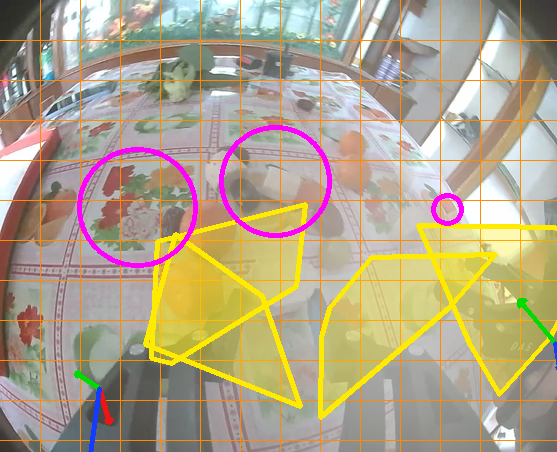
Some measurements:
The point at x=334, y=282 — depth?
0.149 m

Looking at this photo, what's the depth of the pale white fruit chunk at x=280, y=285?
0.110 m

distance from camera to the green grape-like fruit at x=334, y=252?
0.140 m

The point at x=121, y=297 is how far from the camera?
0.106 m

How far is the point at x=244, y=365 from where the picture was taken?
0.106 m

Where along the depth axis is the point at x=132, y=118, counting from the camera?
0.200 m

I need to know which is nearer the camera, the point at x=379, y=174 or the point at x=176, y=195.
The point at x=176, y=195

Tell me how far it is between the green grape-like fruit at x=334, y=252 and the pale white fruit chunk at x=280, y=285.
0.050 m

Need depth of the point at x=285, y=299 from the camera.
0.106 m

